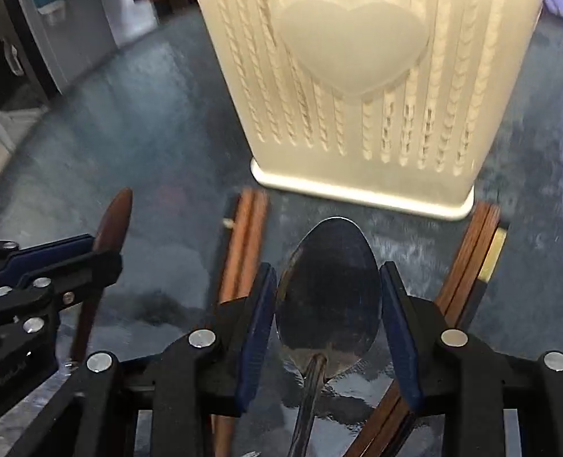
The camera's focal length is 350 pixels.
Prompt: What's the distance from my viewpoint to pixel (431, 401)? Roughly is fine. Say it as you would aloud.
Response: seven centimetres

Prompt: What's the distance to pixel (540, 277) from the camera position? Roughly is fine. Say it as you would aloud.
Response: fifteen centimetres

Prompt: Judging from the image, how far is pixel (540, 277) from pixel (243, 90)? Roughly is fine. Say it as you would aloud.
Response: eighteen centimetres

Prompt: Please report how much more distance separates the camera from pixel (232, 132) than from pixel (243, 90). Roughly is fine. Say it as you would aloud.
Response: nine centimetres

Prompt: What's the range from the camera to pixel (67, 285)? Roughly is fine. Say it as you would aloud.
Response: twelve centimetres

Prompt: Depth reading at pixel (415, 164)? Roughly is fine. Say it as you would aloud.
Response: sixteen centimetres

